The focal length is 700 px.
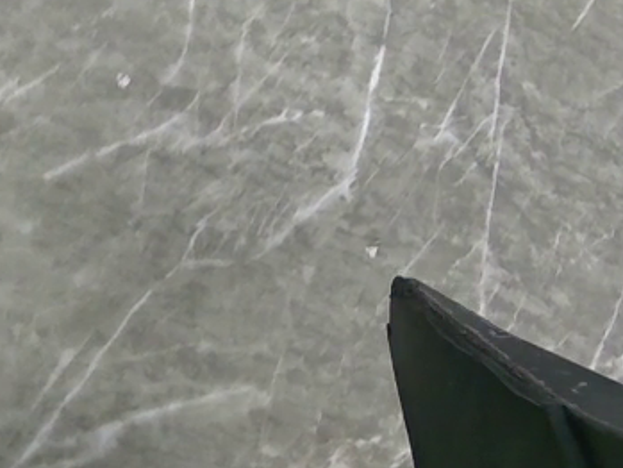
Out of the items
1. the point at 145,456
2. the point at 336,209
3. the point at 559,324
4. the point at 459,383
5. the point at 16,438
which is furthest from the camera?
the point at 559,324

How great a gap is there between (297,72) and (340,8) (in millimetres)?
54

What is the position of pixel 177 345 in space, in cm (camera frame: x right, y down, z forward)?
(-7.0, 5.8, 35.8)

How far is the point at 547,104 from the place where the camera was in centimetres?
51.7

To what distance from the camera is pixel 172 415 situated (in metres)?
0.355

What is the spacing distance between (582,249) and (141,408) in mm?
336

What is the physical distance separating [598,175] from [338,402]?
272mm

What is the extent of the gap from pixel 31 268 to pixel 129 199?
0.199 feet

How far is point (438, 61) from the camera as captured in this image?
1.529 ft

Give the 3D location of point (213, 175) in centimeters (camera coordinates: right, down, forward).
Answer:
(-5.4, -3.1, 37.5)

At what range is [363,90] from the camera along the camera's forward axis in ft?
1.420

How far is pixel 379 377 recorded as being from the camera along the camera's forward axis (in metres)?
0.424

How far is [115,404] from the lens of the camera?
33.9cm

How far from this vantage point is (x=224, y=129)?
15.00 inches

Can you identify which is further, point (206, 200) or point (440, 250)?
point (440, 250)

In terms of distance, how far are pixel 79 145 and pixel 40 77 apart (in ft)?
0.127

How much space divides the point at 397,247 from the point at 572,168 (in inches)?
6.63

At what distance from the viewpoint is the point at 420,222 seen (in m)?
0.448

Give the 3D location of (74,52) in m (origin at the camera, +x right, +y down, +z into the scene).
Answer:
(-0.120, -0.092, 0.339)

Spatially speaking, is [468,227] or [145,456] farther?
[468,227]

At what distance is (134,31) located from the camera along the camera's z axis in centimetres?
35.7

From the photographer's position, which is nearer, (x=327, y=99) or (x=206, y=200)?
(x=206, y=200)

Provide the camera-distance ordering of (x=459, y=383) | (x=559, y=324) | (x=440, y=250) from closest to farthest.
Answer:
(x=459, y=383), (x=440, y=250), (x=559, y=324)
